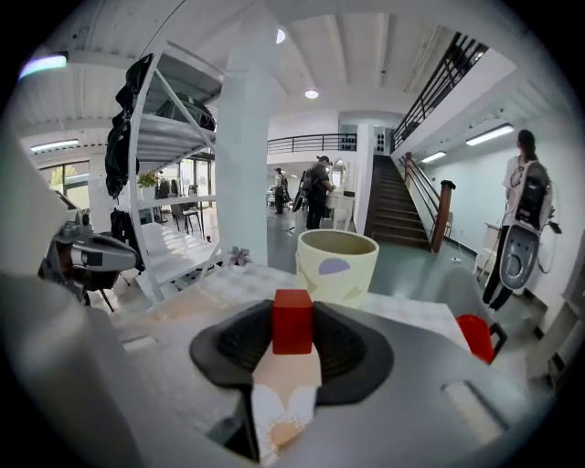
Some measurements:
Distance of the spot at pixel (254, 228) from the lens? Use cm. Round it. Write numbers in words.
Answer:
eighty-five centimetres
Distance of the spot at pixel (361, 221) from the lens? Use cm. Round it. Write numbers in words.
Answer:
two hundred forty-two centimetres
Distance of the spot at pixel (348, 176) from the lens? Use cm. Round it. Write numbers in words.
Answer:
two hundred sixty-seven centimetres
